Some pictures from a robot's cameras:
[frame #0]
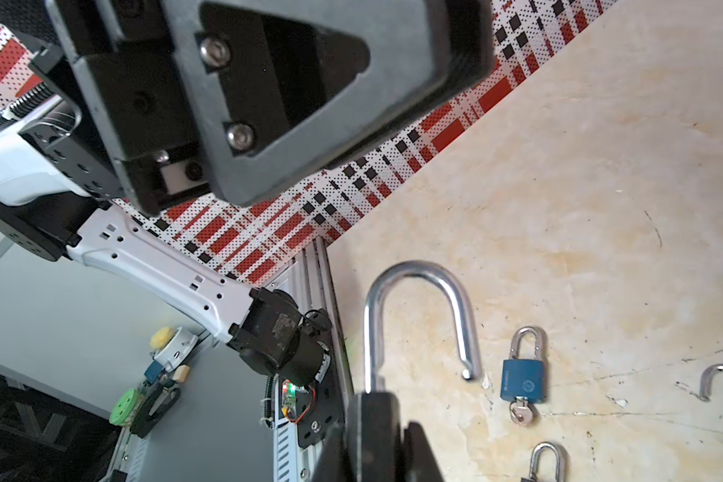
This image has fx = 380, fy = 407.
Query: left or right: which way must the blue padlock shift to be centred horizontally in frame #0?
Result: Left.
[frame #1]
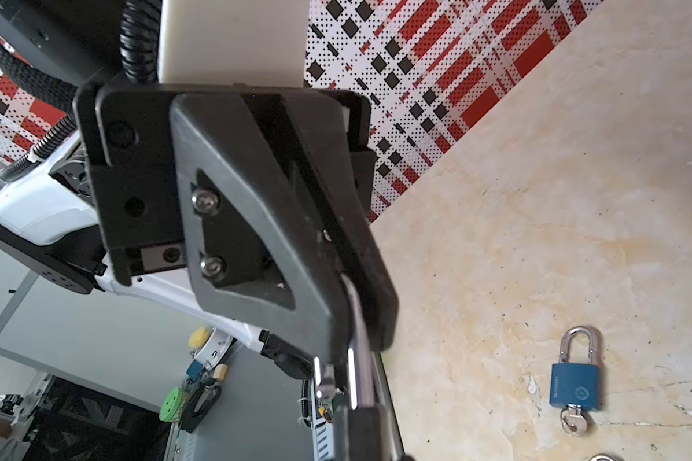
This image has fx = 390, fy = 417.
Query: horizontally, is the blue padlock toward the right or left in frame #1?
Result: Right.
